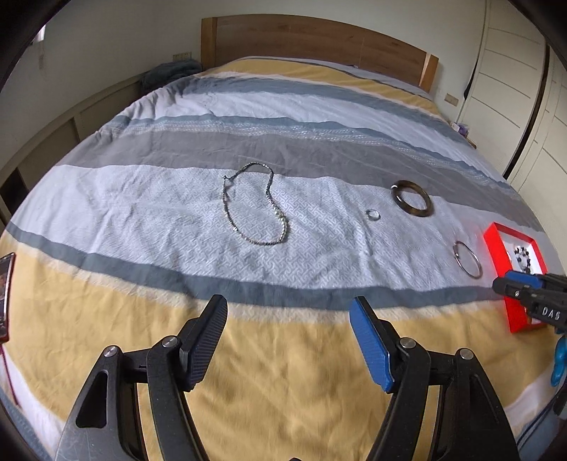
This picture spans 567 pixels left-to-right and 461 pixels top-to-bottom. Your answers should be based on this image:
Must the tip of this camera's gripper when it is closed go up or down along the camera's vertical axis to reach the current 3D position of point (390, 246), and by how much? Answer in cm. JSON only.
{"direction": "up", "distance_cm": 2.9}

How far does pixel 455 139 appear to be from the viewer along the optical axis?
0.775m

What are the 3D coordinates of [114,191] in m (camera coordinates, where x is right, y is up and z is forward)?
(-0.263, 0.076, 0.247)

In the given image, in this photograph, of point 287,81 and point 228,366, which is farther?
point 287,81

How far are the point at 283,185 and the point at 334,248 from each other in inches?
4.75

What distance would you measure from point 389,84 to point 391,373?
1594 mm

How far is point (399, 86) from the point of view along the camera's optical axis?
106.4 centimetres

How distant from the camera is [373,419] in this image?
124mm

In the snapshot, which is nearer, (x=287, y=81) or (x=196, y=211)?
(x=196, y=211)

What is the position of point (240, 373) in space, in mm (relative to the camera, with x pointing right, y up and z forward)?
(-38, -103, 147)

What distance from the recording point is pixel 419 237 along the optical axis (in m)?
0.261

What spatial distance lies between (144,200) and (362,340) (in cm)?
29.6

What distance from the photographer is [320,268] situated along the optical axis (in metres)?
0.216

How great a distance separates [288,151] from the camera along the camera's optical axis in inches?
14.56

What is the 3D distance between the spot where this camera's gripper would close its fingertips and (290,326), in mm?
59

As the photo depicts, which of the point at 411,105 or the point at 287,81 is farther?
the point at 411,105

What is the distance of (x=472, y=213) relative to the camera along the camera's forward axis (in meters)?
0.327

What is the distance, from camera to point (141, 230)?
8.38 inches

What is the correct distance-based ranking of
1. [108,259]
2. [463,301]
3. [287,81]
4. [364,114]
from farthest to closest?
1. [287,81]
2. [364,114]
3. [463,301]
4. [108,259]

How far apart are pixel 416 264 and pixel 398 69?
1.810 m

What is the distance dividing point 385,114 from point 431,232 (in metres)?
0.659

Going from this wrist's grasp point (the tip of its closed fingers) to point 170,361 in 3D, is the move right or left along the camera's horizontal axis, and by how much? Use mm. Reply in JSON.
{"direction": "left", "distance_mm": 42}

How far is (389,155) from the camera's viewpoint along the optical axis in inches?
15.89

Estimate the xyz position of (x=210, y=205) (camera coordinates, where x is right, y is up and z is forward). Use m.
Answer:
(-0.097, 0.045, 0.257)

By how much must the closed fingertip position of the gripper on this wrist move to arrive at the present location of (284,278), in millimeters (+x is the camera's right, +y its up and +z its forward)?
(-3, 0, 75)

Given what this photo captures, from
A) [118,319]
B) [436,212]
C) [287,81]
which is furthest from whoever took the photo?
[287,81]

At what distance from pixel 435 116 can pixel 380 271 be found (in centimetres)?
137.9
